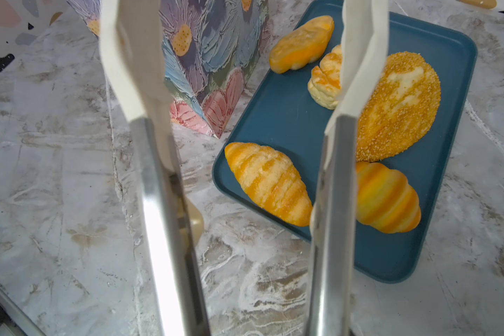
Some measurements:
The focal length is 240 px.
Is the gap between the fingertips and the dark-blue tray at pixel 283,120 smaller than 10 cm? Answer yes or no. no
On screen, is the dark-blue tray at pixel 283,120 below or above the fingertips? above
